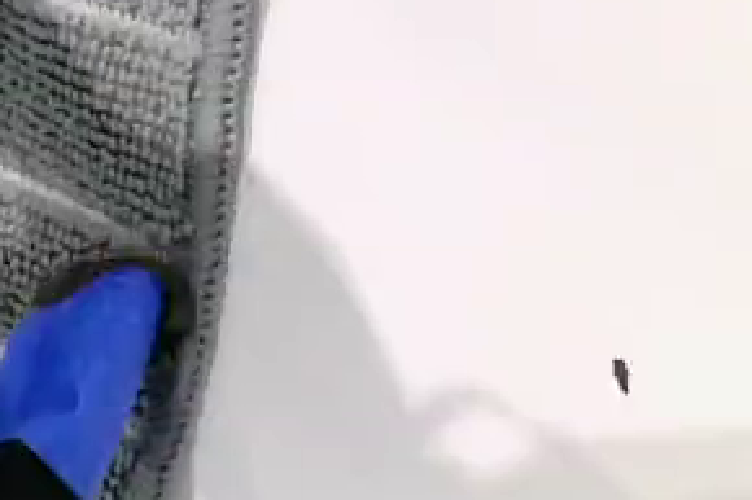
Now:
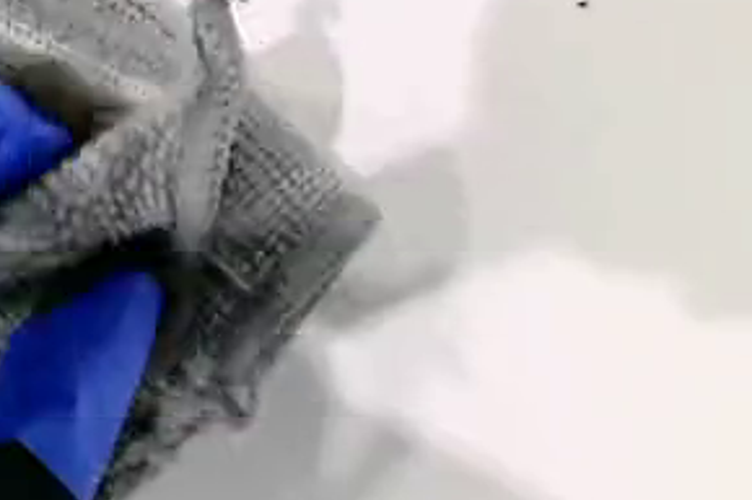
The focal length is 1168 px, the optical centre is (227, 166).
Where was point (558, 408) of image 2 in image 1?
out of view
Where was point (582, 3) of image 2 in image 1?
out of view
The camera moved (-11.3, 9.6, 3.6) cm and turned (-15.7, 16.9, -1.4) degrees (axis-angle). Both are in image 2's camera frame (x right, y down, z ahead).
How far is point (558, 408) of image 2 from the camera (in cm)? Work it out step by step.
In image 1: out of view, so can't triangulate
Estimated depth ≈ 16.9 cm
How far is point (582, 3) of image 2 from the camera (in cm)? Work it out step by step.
In image 1: out of view, so can't triangulate
Estimated depth ≈ 15.2 cm
